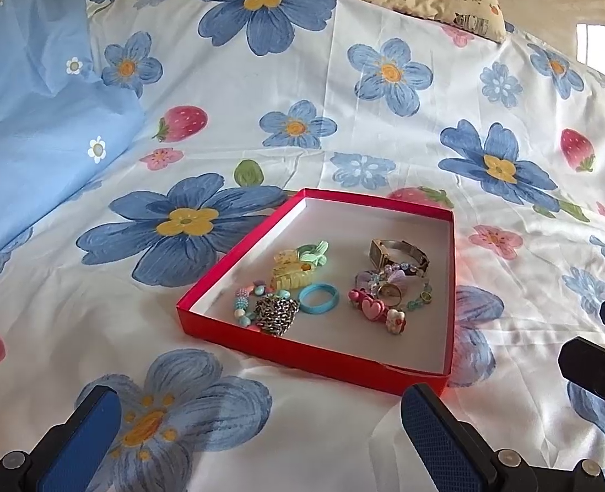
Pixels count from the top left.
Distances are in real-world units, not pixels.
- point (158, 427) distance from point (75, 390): 94 mm
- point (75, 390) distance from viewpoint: 193 mm
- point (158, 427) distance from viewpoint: 158 mm
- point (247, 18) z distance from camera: 577 mm
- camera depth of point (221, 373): 197 mm
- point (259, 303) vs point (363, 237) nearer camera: point (259, 303)
